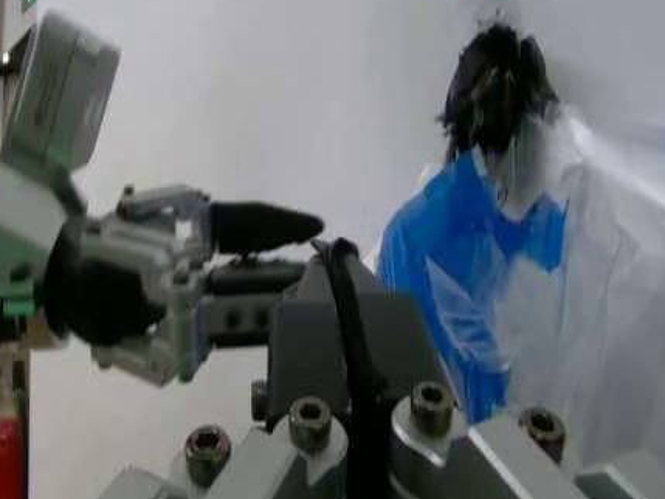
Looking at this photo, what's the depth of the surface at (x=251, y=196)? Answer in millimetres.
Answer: ~549 millimetres
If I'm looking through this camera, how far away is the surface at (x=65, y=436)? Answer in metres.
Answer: ~0.715 metres
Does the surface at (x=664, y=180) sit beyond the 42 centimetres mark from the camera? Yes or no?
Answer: no
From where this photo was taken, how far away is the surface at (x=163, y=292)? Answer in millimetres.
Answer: ~176 millimetres
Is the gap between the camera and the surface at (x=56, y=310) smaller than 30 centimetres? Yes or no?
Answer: yes
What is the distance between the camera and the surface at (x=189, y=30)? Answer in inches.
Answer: ~24.9 inches
